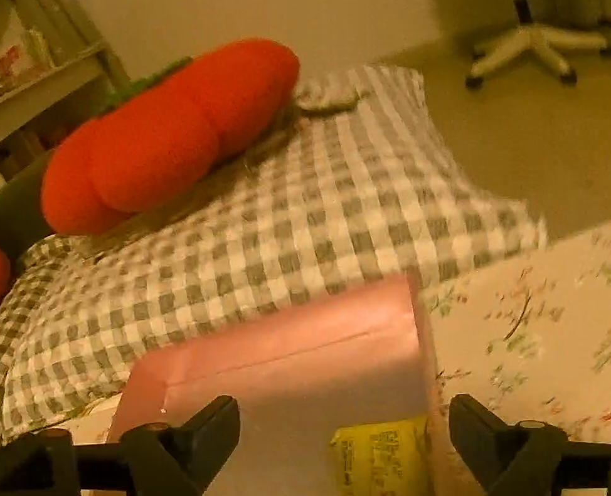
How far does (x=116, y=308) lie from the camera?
427mm

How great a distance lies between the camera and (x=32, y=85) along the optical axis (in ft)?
4.37

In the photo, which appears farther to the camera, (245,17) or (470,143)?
(245,17)

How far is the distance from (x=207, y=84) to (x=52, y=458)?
1.509ft

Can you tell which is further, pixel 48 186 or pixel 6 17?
pixel 6 17

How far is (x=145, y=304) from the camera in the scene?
1.372ft

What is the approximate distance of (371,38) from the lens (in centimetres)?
196.3

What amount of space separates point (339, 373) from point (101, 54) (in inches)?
81.90

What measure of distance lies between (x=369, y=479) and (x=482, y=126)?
127.9 cm

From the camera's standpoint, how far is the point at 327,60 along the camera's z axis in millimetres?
2029

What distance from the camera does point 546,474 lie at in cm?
6.5

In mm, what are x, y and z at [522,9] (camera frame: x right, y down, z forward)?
(754, -884, 1397)

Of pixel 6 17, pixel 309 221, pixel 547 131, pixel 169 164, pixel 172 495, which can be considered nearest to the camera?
pixel 172 495

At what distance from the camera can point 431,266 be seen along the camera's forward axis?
36.0 cm

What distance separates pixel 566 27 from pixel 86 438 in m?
2.25

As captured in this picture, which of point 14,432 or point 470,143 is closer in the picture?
point 14,432

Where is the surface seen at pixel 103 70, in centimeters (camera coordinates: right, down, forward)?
(-94.0, -83.4, 191.3)

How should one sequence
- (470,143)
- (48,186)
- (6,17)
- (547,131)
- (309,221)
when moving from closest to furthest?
(309,221) → (48,186) → (547,131) → (470,143) → (6,17)

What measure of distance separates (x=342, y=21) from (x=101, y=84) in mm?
1121

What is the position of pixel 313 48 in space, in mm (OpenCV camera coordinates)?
(25, -913, 1999)

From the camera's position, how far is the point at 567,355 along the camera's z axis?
0.851 feet

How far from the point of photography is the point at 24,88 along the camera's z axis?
4.153ft

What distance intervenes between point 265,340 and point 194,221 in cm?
17.4
